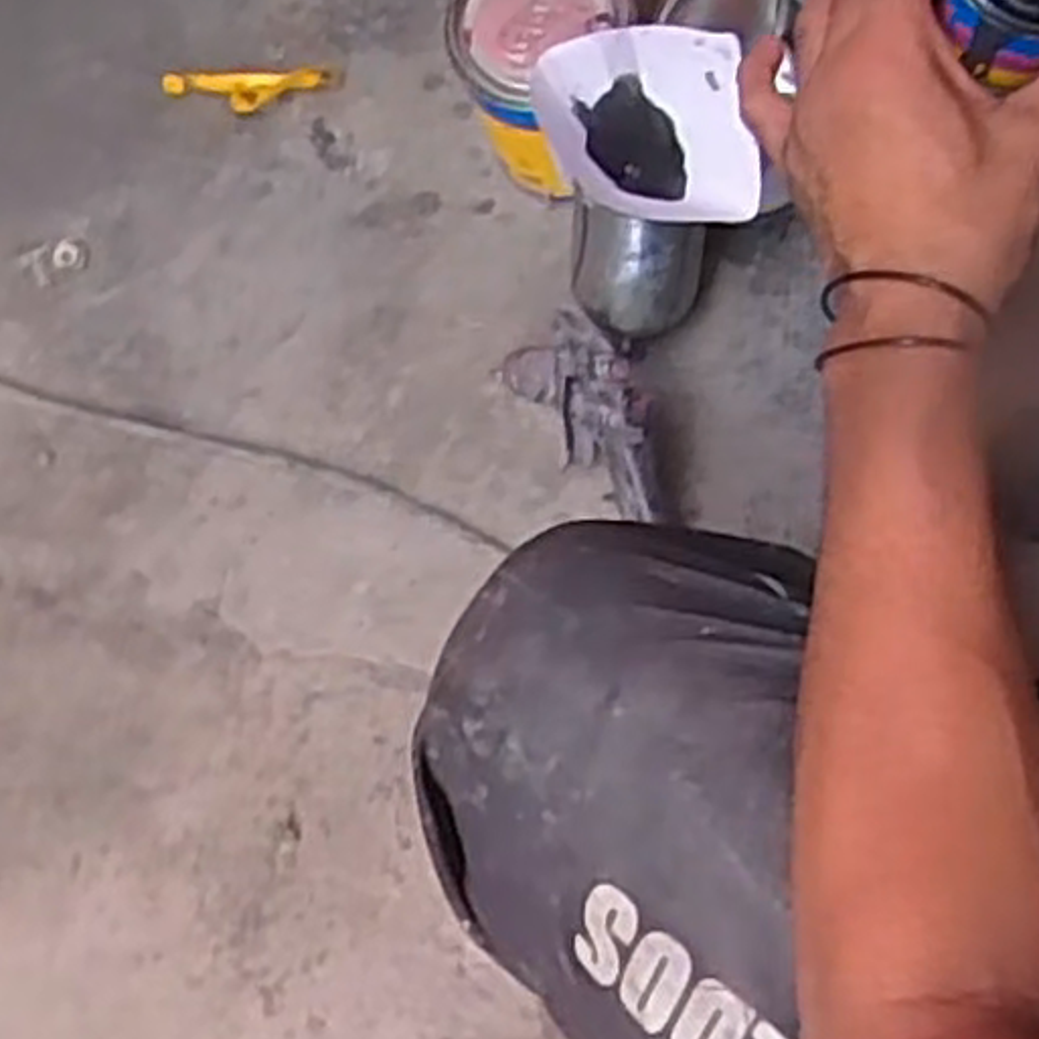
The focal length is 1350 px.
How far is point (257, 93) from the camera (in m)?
0.891
